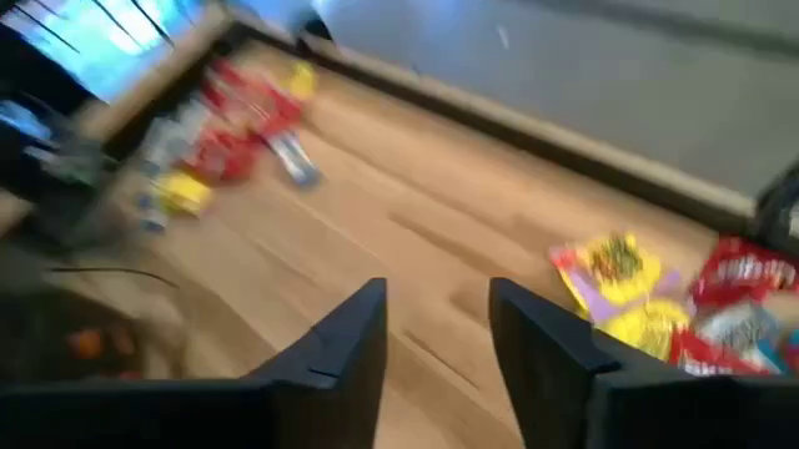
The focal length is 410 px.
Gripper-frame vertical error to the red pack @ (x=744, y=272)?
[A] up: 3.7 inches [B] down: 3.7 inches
B
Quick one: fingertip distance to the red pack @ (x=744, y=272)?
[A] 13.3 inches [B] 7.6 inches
A
